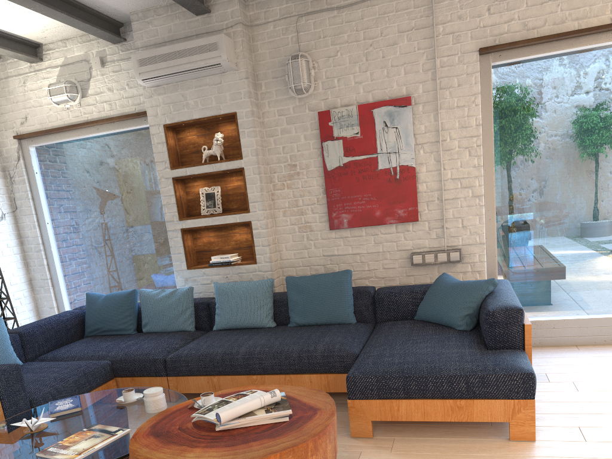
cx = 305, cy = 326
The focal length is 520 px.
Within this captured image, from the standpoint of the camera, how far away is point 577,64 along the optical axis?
12.4 ft

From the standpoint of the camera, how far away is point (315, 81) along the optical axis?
4199 mm

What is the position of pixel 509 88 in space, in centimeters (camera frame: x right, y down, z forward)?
(153, -179, 393)

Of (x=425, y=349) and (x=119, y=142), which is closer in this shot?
(x=425, y=349)

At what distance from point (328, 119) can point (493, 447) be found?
2.86 m

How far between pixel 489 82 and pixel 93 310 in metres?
3.74

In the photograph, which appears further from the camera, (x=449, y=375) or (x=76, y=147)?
(x=76, y=147)

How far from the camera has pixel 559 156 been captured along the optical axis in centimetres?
395

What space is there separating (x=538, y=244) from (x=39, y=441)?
3.73 m

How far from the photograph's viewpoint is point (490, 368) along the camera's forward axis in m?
2.78

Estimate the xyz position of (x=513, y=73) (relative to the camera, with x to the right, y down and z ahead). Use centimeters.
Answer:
(155, -189, 389)

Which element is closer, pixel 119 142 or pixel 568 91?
pixel 568 91

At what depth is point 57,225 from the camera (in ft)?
17.5

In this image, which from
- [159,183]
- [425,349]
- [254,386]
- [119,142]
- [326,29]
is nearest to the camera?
[254,386]

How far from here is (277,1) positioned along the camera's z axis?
412 cm

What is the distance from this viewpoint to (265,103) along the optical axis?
14.3ft

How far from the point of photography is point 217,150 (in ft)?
14.5

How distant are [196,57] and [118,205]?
1693 mm

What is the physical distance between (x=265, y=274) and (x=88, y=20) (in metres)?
2.44

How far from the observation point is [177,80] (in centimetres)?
428

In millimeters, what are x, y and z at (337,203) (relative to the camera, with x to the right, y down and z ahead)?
(263, -1031, 4364)

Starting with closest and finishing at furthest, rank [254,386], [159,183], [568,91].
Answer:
[254,386] < [568,91] < [159,183]

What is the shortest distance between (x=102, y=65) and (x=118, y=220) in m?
1.37
